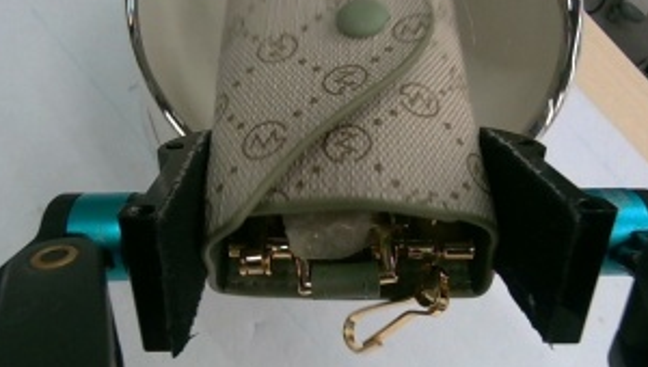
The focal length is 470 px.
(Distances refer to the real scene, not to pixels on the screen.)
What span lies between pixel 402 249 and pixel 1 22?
0.19 metres

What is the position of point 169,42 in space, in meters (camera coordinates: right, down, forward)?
(-0.046, -0.042, 0.138)

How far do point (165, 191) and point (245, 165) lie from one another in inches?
0.70

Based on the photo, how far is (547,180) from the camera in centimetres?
8.3

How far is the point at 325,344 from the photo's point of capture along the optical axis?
0.605 feet

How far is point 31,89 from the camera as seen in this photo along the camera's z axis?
17.7 centimetres

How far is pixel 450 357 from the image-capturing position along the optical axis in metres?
0.20

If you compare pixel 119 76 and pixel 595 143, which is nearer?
pixel 119 76

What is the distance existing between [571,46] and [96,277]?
0.429 feet

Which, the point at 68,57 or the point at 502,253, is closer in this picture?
the point at 502,253

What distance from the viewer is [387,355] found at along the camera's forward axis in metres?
0.19

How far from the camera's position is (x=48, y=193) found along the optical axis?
167 mm

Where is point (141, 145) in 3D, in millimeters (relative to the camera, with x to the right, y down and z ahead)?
(-71, -15, 180)

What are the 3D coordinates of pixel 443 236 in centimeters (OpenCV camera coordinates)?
(2.5, 1.1, 9.8)

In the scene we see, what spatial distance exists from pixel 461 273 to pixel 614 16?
1584 millimetres

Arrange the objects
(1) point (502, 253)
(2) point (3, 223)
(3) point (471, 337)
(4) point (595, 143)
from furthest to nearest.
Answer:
(4) point (595, 143), (3) point (471, 337), (2) point (3, 223), (1) point (502, 253)

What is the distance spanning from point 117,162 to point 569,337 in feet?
0.52

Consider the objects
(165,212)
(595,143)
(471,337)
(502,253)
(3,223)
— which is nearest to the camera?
(165,212)

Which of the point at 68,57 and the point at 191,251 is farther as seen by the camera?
the point at 68,57

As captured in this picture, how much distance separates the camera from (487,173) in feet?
0.33

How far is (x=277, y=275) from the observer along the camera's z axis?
0.10 metres

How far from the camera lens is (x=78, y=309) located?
59 millimetres

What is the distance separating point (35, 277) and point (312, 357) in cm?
13.4
